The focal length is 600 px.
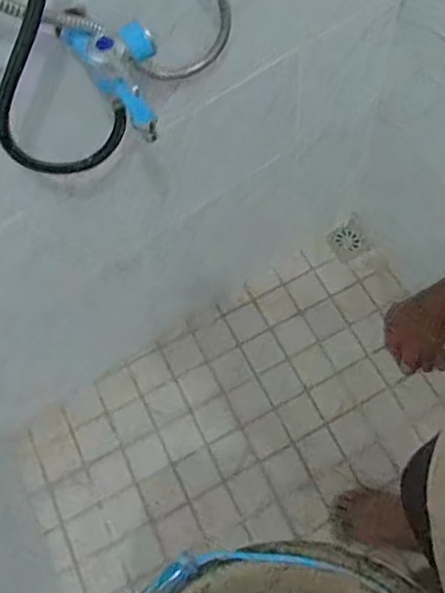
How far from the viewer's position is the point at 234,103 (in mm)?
846

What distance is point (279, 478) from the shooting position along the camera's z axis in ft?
3.76

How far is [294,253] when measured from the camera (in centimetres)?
124.3

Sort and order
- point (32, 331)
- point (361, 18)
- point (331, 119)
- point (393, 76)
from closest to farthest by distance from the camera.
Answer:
point (361, 18) < point (393, 76) < point (331, 119) < point (32, 331)

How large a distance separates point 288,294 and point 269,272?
6.1 centimetres

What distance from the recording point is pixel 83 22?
0.51 metres

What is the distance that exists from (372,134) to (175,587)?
73.0 cm

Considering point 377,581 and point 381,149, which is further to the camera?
point 381,149

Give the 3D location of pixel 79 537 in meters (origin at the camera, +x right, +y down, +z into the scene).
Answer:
(-0.250, 0.420, 1.125)

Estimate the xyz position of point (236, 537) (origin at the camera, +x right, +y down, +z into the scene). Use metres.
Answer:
(0.028, 0.415, 1.096)

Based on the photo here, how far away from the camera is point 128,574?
42.36 inches

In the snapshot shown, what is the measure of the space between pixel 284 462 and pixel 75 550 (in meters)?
0.40

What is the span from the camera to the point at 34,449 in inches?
45.28

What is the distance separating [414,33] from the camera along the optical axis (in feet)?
2.47

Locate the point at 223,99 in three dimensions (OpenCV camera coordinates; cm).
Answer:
(0.3, -28.2, 82.9)

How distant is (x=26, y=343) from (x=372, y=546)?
71.0 centimetres

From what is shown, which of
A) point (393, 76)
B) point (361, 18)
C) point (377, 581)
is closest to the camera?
point (377, 581)

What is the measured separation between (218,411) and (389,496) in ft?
1.15

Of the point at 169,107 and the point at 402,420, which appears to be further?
the point at 402,420

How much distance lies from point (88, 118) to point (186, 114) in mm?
193

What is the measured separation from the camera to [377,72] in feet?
2.70

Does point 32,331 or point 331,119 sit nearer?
point 331,119

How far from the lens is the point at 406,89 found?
827 mm
